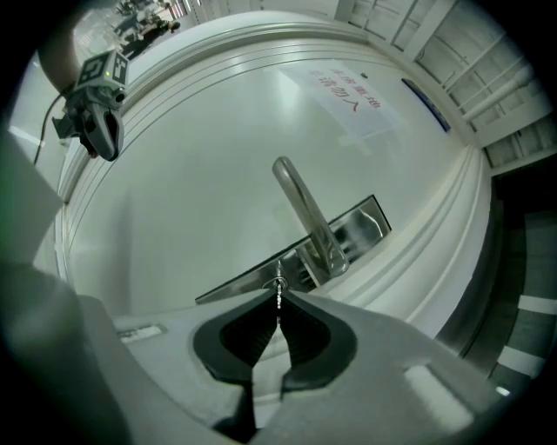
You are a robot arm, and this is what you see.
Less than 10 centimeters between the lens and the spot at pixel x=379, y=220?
No.
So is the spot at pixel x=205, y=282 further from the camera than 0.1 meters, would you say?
Yes.
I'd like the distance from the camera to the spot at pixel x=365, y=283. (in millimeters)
~152 millimeters.
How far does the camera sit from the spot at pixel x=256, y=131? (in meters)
~0.204 meters.
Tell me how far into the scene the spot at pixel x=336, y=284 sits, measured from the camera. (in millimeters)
~164 millimeters.
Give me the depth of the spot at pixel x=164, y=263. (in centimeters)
~18.1 centimeters.
